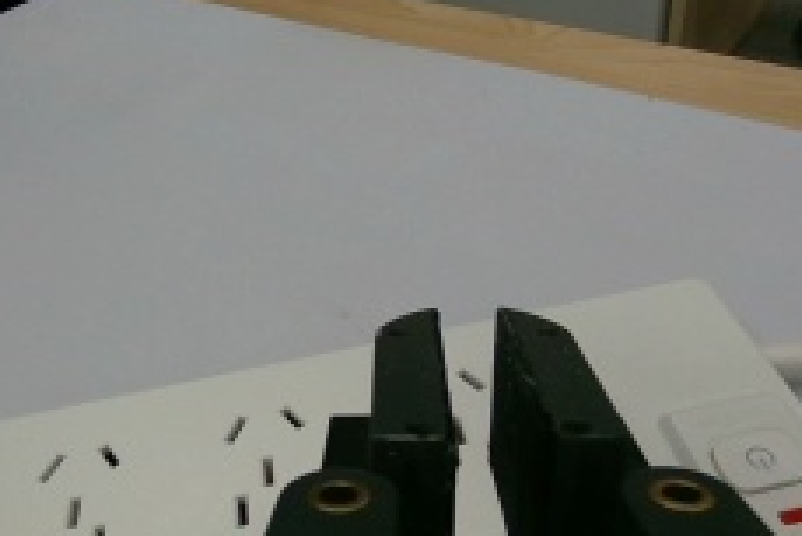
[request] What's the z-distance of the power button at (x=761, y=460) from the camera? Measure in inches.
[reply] 6.2 inches
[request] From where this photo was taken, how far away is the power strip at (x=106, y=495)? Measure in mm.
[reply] 169 millimeters
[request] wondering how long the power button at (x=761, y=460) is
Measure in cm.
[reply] 1.8 centimeters
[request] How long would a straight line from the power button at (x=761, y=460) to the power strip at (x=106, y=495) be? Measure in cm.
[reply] 14.1 centimeters
